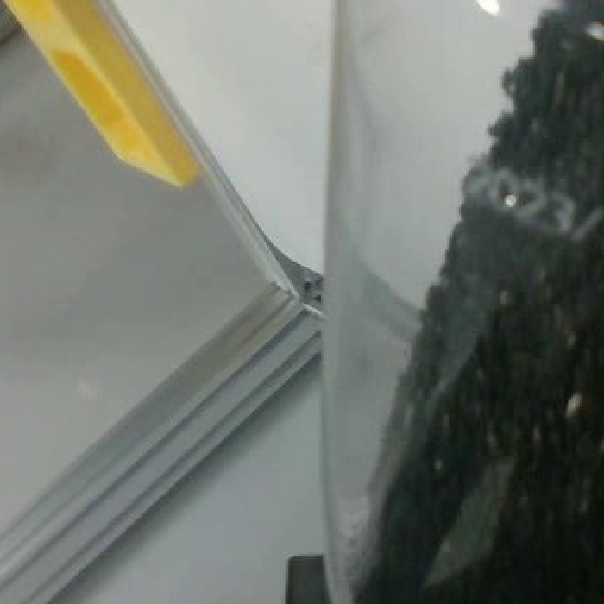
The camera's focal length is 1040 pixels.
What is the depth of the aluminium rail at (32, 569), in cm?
87.3
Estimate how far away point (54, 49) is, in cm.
88.0
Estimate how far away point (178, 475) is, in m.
0.91
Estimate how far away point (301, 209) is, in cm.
67.2
